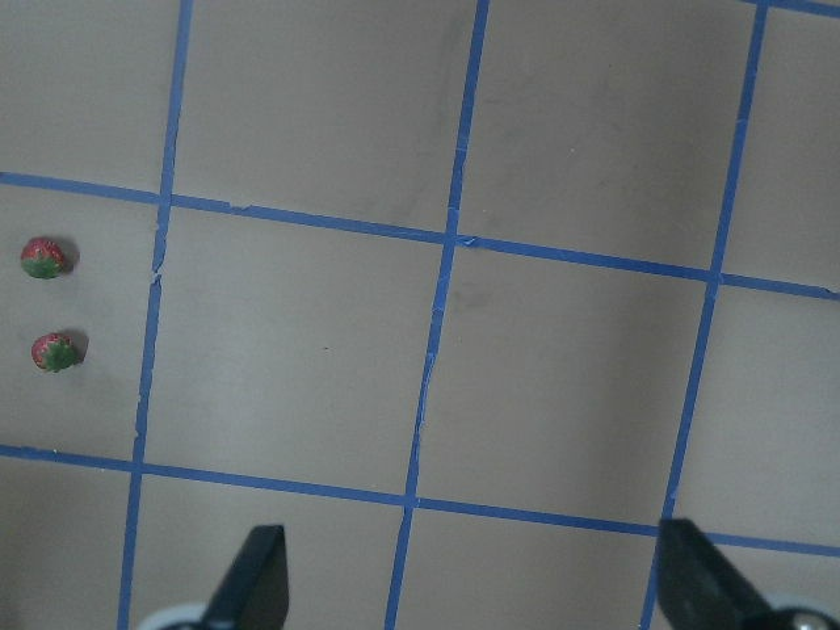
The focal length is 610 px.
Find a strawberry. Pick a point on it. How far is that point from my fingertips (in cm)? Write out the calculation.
Where the fingertips would meet: pixel (468, 536), depth ~ 16.0 cm
Strawberry: pixel (42, 256), depth ~ 49.4 cm
Forward = object depth - fingertip depth = 49.4 - 16.0 = 33.4 cm
Right of the fingertips ~ -32.1 cm
Down from the fingertips ~ -10.7 cm
Distance = sqrt(forward**2 + right**2 + down**2) = sqrt(33.4**2 + (-32.1)**2 + (-10.7)**2) = 47.5 cm
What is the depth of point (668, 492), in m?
0.563
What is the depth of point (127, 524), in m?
0.551
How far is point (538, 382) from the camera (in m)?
0.546
